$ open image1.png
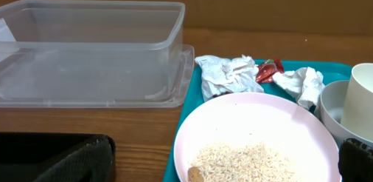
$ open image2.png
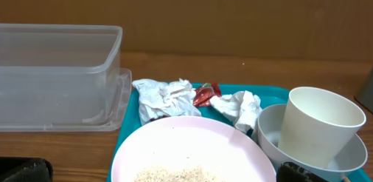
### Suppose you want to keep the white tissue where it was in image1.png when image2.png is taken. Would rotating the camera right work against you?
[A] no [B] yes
[B]

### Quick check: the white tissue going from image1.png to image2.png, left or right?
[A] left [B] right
[A]

